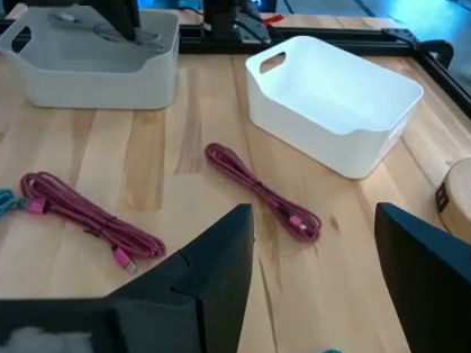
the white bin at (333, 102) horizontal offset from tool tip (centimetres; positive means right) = 5.4
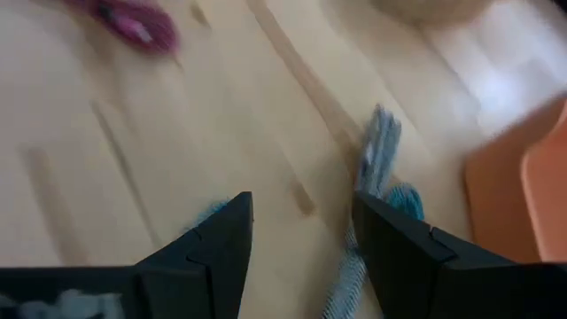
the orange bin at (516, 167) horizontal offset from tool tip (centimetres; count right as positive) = 10.3
